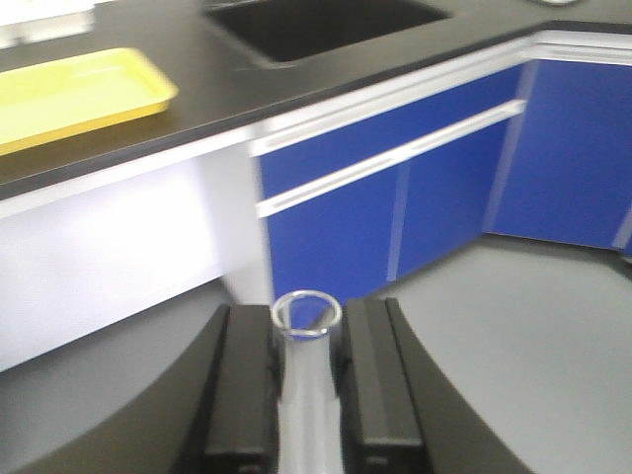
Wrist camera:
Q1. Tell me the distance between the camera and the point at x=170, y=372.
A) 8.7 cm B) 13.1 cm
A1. A)

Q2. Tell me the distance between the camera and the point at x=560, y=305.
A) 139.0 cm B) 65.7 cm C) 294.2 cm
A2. A)

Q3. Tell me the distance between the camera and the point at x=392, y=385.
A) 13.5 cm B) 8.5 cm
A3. B)

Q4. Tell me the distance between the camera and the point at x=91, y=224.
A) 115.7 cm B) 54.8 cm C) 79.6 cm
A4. A)

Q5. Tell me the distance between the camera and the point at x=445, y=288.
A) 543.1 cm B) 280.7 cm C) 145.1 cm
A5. C)

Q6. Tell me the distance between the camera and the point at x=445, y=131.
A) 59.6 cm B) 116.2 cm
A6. B)

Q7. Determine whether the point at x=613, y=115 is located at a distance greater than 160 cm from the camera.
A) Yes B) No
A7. B)

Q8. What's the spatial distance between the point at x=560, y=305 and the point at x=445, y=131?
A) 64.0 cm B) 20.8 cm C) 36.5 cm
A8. A)

